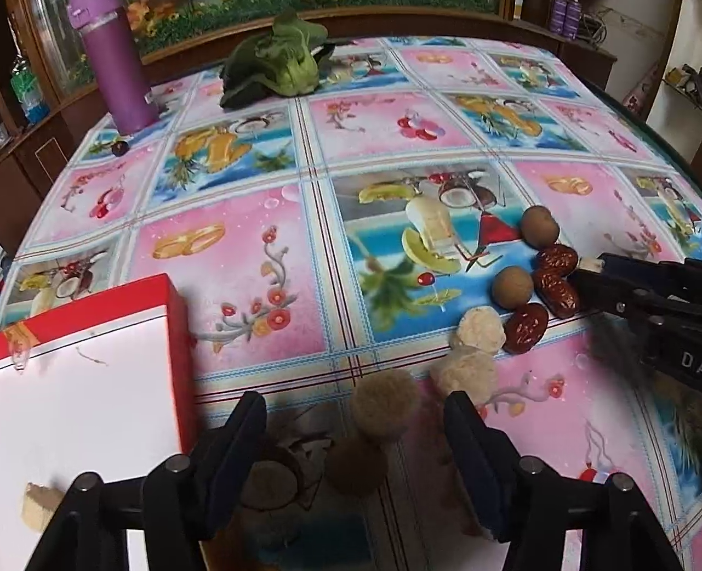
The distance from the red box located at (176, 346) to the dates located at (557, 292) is 18.7 cm.
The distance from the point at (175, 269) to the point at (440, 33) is 131.4 cm.
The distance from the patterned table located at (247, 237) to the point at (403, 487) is 16.1 cm.
